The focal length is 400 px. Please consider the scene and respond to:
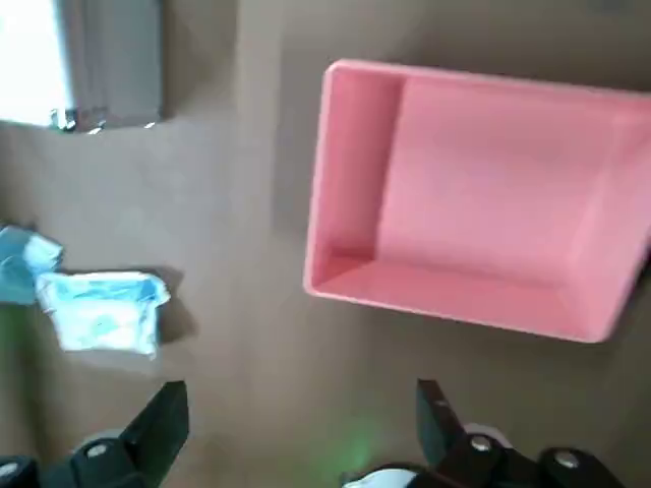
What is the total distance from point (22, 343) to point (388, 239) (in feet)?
2.195

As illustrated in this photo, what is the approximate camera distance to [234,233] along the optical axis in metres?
0.544

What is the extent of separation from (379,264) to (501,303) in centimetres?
15.0

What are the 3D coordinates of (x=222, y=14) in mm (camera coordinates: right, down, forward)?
(-119, -264, 446)

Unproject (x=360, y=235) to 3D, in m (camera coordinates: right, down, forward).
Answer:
(0.043, -0.013, 0.506)

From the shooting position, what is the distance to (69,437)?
76.3 centimetres

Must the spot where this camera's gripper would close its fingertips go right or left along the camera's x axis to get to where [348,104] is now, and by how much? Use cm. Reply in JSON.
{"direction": "right", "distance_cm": 3.3}

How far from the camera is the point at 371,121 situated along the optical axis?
0.452m

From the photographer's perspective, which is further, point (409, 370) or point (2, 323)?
point (2, 323)

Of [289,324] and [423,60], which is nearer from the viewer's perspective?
[423,60]

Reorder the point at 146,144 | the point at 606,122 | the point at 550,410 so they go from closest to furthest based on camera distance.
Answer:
the point at 606,122 < the point at 146,144 < the point at 550,410

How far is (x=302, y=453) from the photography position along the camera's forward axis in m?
0.676

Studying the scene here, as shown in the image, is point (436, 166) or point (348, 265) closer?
point (436, 166)

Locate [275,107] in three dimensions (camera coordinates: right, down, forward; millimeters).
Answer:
(-62, -167, 473)

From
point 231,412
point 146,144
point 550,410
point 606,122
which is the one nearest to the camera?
point 606,122

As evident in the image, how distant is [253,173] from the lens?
0.508 metres

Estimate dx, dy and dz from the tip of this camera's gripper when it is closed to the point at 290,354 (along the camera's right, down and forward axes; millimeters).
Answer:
(-47, 112, 448)

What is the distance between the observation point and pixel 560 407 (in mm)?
559

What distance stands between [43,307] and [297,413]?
46.1 centimetres

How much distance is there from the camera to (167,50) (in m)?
0.470

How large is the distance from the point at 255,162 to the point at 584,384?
1.767 ft

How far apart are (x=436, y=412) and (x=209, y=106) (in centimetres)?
46.8

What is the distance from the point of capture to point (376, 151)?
0.464m

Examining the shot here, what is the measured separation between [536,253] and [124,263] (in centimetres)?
57.6

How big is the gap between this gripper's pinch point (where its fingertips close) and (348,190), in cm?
35.1

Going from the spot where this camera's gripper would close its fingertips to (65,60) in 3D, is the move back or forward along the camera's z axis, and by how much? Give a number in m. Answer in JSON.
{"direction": "forward", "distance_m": 0.179}

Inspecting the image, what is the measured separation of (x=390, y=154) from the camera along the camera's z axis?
0.464 metres
